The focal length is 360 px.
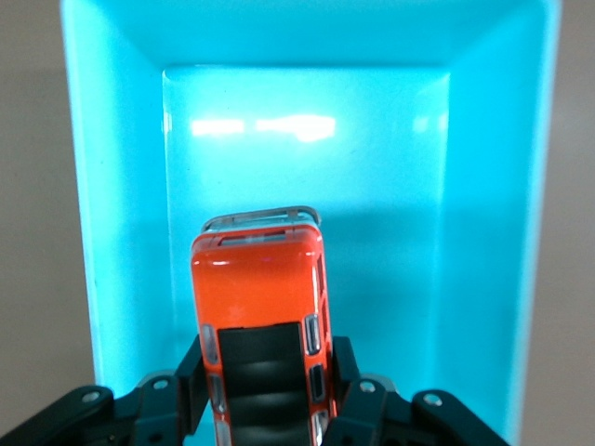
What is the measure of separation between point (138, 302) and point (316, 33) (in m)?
0.212

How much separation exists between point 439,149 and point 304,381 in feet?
0.734

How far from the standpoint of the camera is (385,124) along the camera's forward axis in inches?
11.01

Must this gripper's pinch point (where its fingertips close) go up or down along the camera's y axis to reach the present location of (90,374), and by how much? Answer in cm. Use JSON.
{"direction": "down", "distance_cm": 6.9}

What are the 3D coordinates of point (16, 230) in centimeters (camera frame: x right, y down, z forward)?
(-22.8, 0.5, 28.6)

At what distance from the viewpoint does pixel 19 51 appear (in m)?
0.268

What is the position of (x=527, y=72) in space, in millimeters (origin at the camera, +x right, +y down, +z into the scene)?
(126, -84, 197)

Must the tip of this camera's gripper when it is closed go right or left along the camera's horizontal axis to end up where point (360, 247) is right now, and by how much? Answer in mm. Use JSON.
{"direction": "right", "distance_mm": 60}

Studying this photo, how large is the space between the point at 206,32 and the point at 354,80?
113 millimetres

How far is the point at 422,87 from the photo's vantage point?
27.6cm

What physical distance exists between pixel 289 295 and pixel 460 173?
198 mm

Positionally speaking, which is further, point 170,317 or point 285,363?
point 170,317

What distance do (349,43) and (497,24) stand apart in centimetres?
8.8

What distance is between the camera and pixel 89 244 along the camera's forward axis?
201 mm

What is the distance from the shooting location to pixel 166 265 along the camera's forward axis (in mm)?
285

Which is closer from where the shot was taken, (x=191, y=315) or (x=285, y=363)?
(x=285, y=363)

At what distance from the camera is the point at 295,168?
0.284 meters

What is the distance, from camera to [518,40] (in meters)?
0.202

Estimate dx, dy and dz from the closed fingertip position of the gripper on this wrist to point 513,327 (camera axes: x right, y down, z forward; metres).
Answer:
(0.140, 0.003, 0.052)

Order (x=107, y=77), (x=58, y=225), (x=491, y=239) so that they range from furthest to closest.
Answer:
(x=58, y=225)
(x=491, y=239)
(x=107, y=77)

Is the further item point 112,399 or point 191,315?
point 191,315

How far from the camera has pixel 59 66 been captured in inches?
10.62

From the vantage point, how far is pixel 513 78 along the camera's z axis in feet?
0.685

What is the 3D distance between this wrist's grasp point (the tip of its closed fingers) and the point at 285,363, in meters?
0.044

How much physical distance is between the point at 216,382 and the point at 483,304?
193 millimetres

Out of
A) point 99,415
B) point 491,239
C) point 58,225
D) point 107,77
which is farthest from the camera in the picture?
point 58,225

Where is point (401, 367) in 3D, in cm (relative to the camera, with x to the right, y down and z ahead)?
(8.7, 12.3, 30.7)
